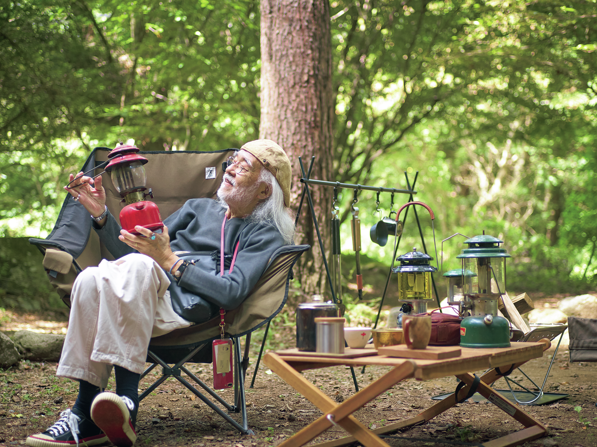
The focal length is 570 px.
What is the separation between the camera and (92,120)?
6817mm

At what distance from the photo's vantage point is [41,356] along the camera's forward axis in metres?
3.66

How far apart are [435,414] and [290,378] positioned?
0.85 meters

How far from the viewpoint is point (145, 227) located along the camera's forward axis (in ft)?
7.12

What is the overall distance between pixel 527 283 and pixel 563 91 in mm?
2640

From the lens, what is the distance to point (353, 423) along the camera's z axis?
167cm

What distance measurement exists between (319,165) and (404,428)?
7.94ft

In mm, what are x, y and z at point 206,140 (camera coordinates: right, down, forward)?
(-1067, -963, 6657)

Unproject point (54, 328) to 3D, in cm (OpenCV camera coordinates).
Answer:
(-215, 92, 501)

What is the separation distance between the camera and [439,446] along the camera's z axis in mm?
2035

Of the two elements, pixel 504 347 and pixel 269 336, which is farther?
pixel 269 336

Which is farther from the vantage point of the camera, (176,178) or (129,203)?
(176,178)

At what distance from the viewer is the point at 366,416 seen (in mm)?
2528

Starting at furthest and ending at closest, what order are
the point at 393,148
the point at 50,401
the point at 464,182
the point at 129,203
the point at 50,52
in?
the point at 464,182
the point at 393,148
the point at 50,52
the point at 50,401
the point at 129,203

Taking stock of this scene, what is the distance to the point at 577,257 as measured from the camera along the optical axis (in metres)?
9.18

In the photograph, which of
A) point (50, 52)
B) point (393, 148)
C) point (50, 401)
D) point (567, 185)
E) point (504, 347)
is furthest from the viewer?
point (567, 185)

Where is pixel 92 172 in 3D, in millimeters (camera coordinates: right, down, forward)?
(-965, -238, 2673)

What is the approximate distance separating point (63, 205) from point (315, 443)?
56.9 inches

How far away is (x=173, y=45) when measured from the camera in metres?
6.25

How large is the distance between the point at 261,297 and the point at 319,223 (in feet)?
7.25

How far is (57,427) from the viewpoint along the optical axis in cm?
194

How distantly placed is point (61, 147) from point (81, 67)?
1.02 meters

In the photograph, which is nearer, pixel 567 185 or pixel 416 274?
pixel 416 274
